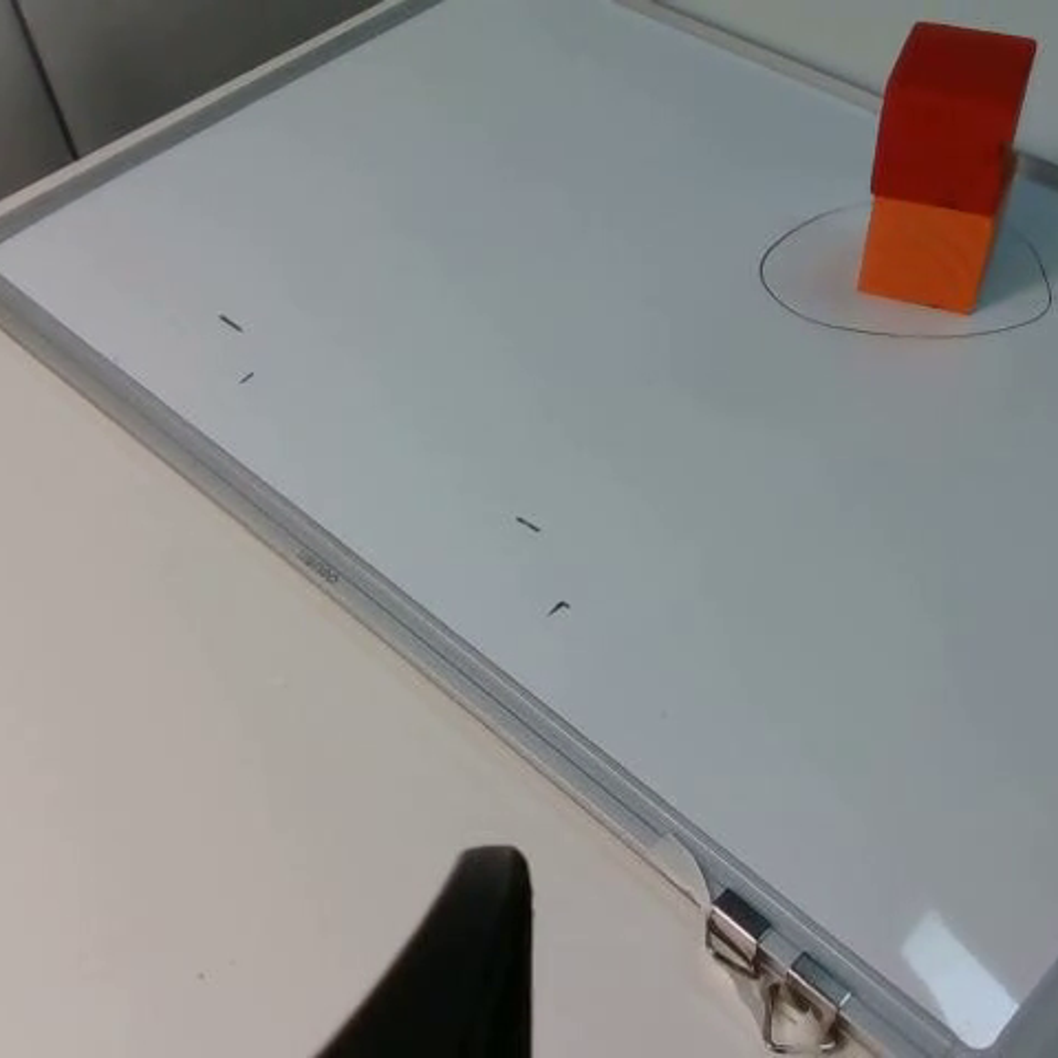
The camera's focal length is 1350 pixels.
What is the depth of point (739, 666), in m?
0.469
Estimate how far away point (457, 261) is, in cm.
62.1
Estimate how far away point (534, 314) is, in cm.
59.5
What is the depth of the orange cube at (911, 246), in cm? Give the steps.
Real size ~ 5.0 cm
Edges: (866, 237), (987, 262)
Size in pixels = sqrt((987 - 866)**2 + (262 - 237)**2) = 124 px
Distance from the camera = focal length * real size / size in pixels = 1350 * 5.0 / 124 = 54.4 cm
